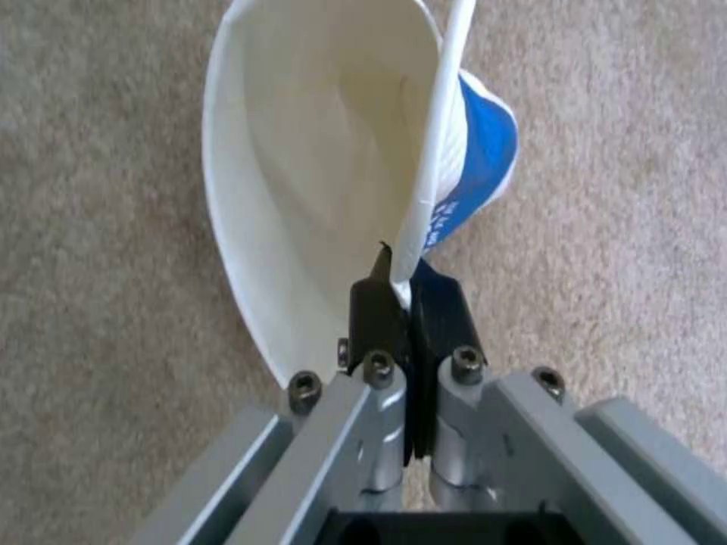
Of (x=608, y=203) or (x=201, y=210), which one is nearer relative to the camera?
(x=201, y=210)

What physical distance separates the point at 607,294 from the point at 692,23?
0.594ft

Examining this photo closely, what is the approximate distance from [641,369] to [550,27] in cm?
18.2

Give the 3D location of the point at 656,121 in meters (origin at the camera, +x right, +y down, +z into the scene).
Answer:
(0.210, -0.081, 0.261)

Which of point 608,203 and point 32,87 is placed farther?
point 608,203

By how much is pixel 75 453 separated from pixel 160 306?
4.5 cm

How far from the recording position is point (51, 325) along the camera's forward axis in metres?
0.122

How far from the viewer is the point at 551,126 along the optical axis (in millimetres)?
222

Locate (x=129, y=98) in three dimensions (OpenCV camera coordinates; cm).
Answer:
(-8.8, -4.8, 13.3)

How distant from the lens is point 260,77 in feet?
0.476

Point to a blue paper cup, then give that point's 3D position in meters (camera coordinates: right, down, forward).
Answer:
(319, 166), at (-0.021, -0.034, 0.159)

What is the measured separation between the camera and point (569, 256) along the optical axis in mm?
224

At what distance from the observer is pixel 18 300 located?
0.389 feet

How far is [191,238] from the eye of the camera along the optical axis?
141 mm

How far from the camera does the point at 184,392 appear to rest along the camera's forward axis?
5.44 inches

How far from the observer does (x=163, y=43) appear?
5.40 inches
